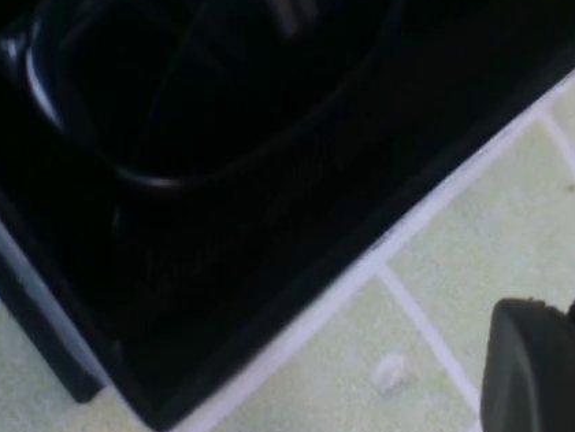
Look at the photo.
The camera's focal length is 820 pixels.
For this image, is the camera closer to the spot at (561,170) or not, when compared with the spot at (384,178)? Answer: no
What's the distance to the spot at (405,151) from the camera position in inches? Reply in plain English. Answer: The distance between the lens and the spot at (405,151) is 4.5 inches.
Need to know the nearer one: the spot at (149,325) or the spot at (505,258). Reply in plain English. Answer: The nearer to the camera, of the spot at (149,325) and the spot at (505,258), is the spot at (149,325).
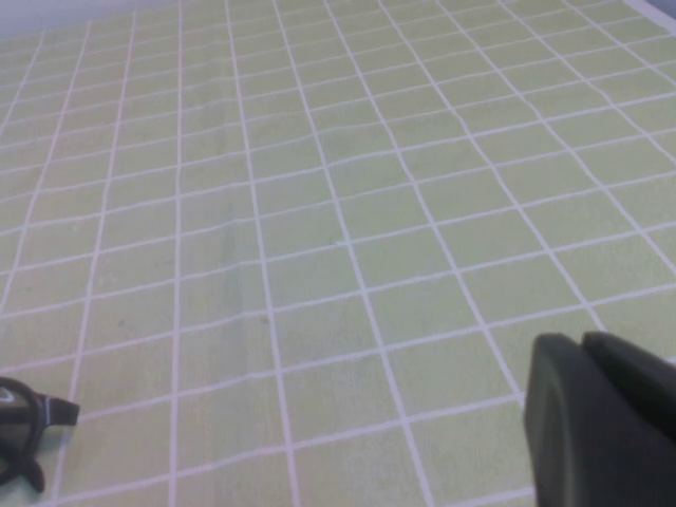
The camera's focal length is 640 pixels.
For this image, is the camera closer to the spot at (185,395) or not, when compared with the spot at (261,98)? Answer: yes
What's the distance to the spot at (193,307) from the camera position in inches? Reply in plain English. Answer: The distance between the lens and the spot at (193,307) is 13.5 inches.
Need to know the nearer one: the spot at (180,283) or the spot at (340,175). Reply in plain English. Answer: The nearer to the camera, of the spot at (180,283) and the spot at (340,175), is the spot at (180,283).
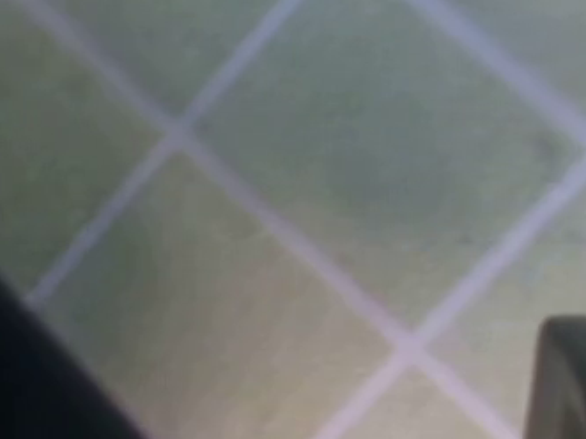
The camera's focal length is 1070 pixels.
What's the distance to the spot at (565,312) from the camera position in inches? Reply in plain English. Answer: The distance between the lens and the spot at (565,312) is 6.4 inches.
